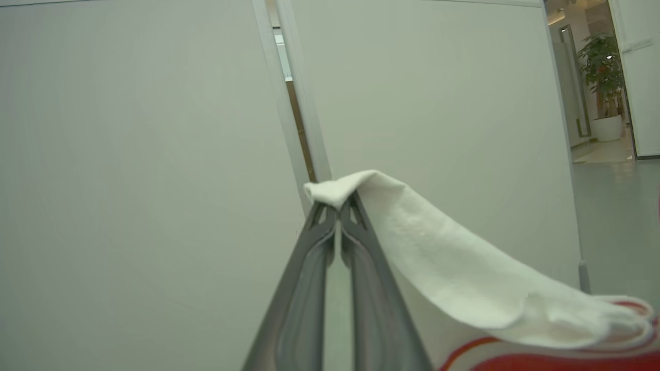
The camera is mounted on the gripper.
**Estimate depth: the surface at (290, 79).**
519 mm

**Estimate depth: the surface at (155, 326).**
446 mm

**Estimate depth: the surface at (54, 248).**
389 mm

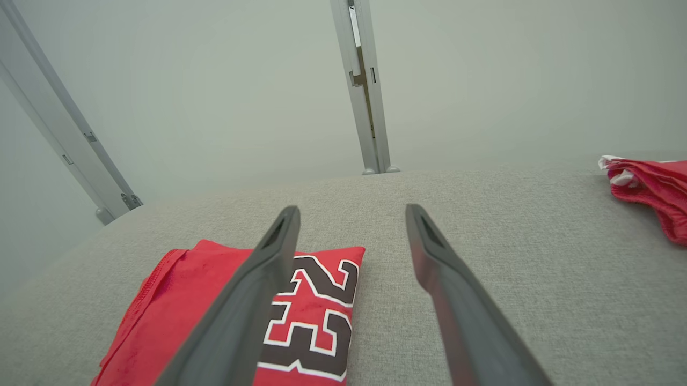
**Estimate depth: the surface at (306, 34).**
618 mm

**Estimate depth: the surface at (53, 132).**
943 mm

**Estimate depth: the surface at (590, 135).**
592 mm

